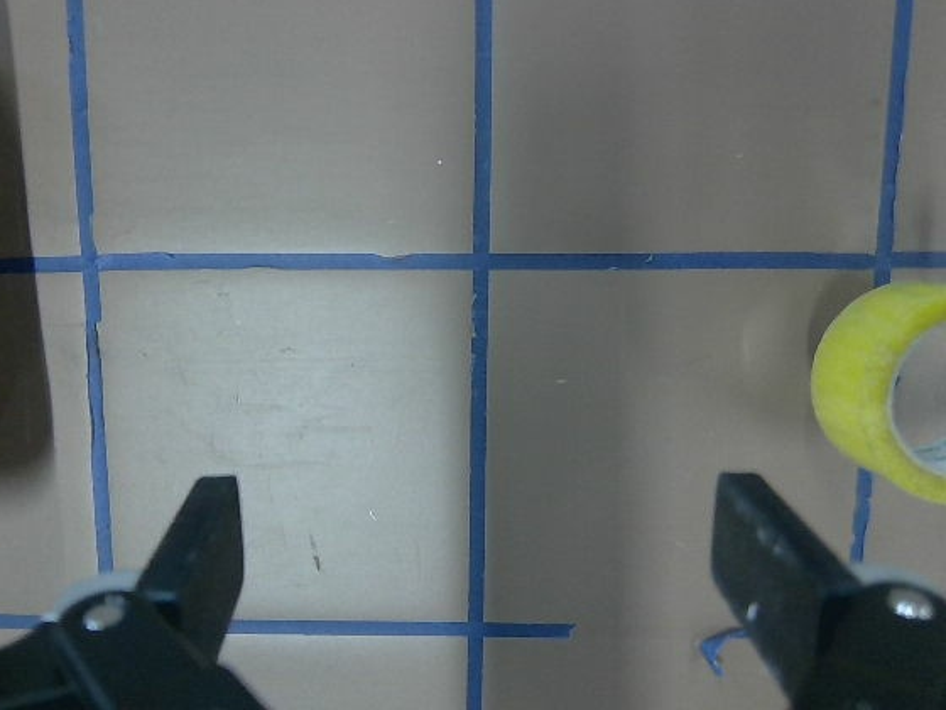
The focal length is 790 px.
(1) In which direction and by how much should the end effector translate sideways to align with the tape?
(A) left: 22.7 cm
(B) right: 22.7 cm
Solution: (B)
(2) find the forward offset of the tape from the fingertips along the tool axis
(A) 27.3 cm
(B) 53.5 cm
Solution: (A)
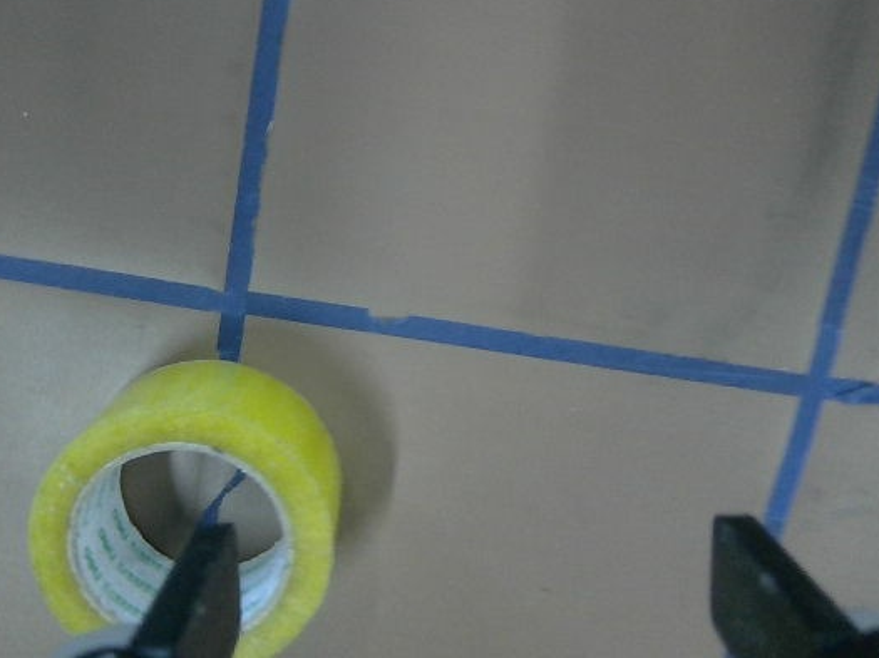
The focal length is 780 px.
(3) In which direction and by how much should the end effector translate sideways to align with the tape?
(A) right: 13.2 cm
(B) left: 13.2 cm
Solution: (B)
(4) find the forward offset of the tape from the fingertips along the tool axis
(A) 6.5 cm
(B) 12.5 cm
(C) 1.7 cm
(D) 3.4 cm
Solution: (B)
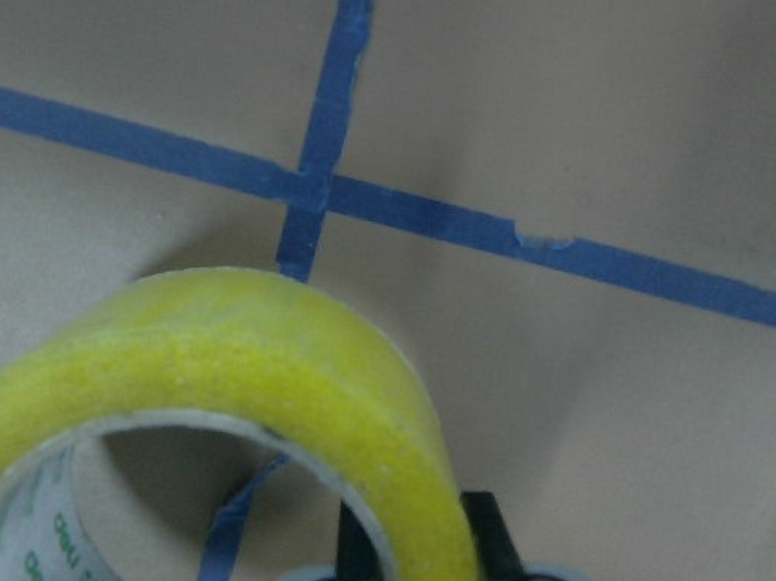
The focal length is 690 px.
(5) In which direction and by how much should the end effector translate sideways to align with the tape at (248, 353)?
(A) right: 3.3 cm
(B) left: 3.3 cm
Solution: (B)
